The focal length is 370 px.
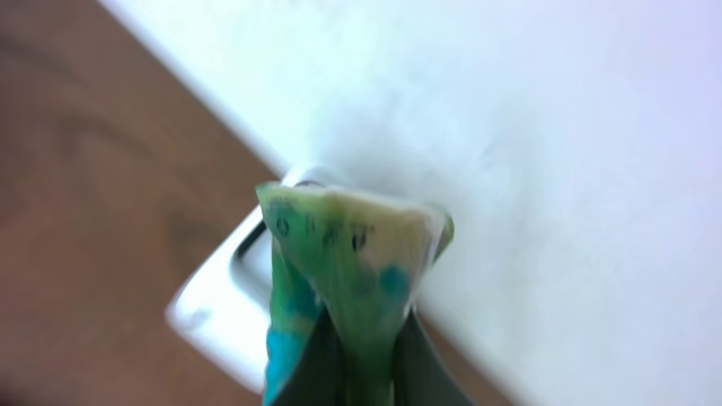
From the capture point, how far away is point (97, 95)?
0.29 m

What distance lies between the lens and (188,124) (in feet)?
1.03

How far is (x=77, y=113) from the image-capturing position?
273 mm

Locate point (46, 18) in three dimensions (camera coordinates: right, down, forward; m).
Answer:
(-0.254, -0.150, 0.297)

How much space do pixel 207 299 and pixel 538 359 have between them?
291 millimetres

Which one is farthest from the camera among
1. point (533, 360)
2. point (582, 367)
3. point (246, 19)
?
point (533, 360)

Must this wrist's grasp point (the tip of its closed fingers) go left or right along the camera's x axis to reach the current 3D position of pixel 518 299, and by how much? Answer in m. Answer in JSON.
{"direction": "right", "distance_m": 0.133}

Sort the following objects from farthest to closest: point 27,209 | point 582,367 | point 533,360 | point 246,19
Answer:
1. point 533,360
2. point 582,367
3. point 246,19
4. point 27,209

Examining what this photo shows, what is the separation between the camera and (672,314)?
0.793 ft

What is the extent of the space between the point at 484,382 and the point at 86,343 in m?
0.31

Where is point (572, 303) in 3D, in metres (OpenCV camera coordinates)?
(0.163, 0.078, 0.276)

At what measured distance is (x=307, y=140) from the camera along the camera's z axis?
1.020 ft

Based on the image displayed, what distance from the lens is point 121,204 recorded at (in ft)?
0.85

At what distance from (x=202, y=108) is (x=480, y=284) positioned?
28.8 cm

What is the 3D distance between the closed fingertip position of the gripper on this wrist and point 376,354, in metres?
0.02

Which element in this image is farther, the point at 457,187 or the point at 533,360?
the point at 533,360

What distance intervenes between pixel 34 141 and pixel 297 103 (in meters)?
0.18

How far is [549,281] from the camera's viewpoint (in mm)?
274

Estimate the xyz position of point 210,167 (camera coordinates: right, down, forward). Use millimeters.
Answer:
(-122, -28, 304)

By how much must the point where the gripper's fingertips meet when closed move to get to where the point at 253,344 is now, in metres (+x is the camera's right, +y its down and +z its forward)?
(-0.065, 0.055, 0.134)

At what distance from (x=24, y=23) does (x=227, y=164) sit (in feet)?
0.62

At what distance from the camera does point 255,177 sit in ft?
1.05

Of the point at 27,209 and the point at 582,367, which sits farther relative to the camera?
the point at 582,367

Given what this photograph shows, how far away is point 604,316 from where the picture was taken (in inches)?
10.53

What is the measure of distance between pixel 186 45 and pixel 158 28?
0.04 metres

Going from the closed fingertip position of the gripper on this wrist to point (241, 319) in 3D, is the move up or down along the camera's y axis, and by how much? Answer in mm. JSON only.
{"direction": "down", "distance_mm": 35}

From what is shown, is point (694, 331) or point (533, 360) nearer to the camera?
point (694, 331)
